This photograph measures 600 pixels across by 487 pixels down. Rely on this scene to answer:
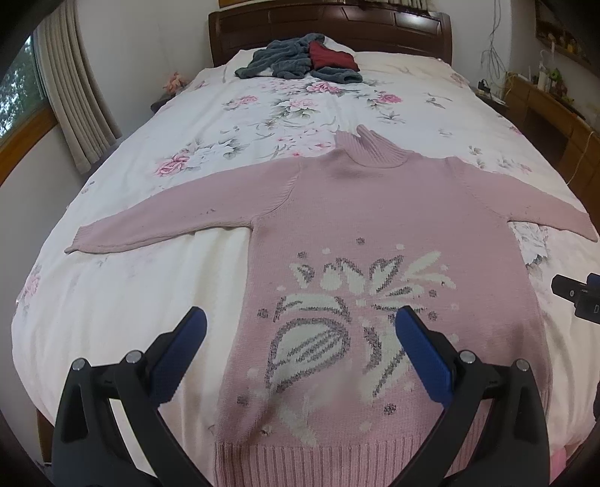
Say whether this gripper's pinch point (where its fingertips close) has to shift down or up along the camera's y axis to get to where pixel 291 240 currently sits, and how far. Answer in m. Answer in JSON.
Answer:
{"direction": "up", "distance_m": 0.044}

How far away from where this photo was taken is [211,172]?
1.445 feet

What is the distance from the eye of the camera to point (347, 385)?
0.654ft

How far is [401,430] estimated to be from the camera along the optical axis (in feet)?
0.524

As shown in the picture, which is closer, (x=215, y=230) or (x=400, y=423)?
(x=400, y=423)

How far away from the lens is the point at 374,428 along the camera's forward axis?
167mm

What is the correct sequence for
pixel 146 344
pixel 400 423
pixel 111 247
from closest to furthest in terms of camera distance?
1. pixel 400 423
2. pixel 146 344
3. pixel 111 247

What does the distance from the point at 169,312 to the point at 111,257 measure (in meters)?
0.202

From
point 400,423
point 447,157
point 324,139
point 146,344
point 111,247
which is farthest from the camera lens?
point 324,139

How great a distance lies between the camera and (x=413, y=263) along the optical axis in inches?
11.04

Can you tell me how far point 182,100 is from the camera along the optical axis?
0.832 meters

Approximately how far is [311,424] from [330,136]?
55.6cm

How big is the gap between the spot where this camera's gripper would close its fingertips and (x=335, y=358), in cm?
12.5

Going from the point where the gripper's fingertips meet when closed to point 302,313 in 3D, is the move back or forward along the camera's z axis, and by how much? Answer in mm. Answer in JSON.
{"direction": "forward", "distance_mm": 123}

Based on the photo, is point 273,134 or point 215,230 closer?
point 215,230

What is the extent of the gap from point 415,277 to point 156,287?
1.155ft

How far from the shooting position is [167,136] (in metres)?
0.597

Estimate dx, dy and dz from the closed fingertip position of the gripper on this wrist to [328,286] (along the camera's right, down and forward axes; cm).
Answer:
(3.2, 1.3, 14.2)

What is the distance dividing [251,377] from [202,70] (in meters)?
1.795

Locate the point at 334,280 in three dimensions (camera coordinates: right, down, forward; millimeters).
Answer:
(40, 41, 278)

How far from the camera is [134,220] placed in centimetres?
36.6

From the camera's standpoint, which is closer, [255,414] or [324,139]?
[255,414]

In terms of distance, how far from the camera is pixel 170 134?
600 mm

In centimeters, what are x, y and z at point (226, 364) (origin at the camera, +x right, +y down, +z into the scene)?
(-8.1, 12.8, 21.7)

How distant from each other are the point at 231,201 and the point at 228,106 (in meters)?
0.540

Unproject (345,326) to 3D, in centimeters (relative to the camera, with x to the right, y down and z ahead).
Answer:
(4.9, 8.7, 24.0)

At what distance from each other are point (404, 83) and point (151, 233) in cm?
109.0
